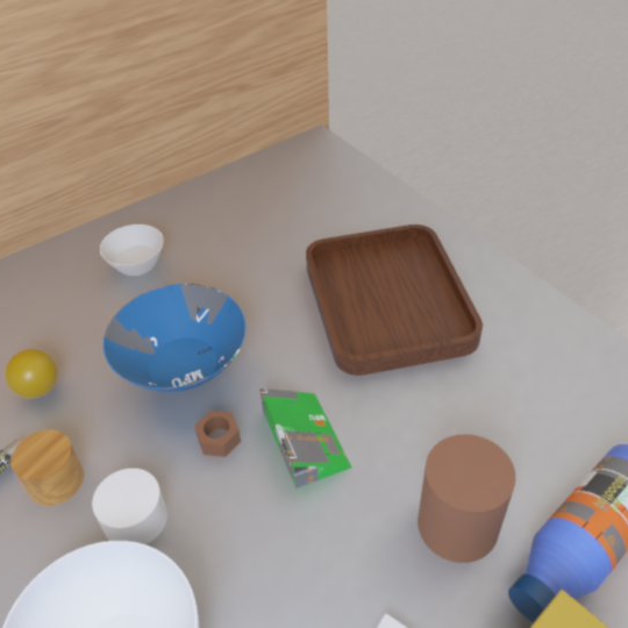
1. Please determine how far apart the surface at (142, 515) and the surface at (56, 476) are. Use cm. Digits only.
7.6
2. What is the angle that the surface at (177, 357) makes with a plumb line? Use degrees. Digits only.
90
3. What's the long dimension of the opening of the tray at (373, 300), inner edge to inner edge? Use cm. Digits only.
15.5
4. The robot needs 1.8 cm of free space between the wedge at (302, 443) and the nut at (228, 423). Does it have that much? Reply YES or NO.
YES
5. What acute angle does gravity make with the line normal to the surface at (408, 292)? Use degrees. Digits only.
0
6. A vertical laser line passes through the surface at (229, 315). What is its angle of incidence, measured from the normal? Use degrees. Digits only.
56
